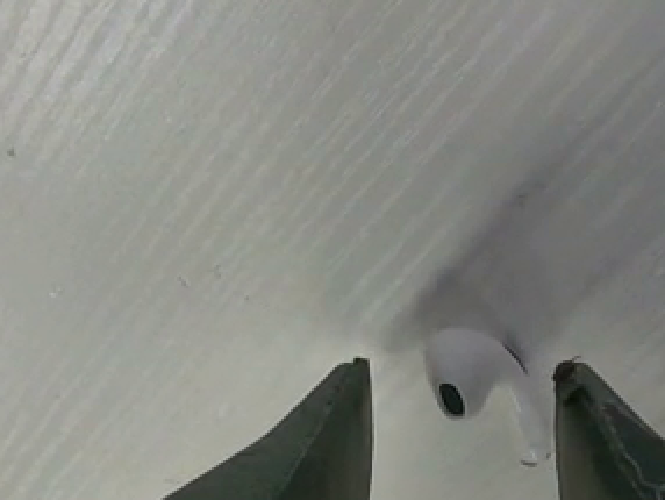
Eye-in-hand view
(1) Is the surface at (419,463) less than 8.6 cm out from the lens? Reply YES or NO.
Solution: NO
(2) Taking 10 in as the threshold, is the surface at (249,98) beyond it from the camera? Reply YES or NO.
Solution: NO
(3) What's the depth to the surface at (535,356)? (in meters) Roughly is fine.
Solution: about 0.16 m
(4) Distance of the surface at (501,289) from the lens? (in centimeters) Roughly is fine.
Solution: about 15 cm
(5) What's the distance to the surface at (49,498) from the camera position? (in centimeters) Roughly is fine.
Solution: about 18 cm
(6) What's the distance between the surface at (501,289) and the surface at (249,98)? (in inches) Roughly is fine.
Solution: about 2 in
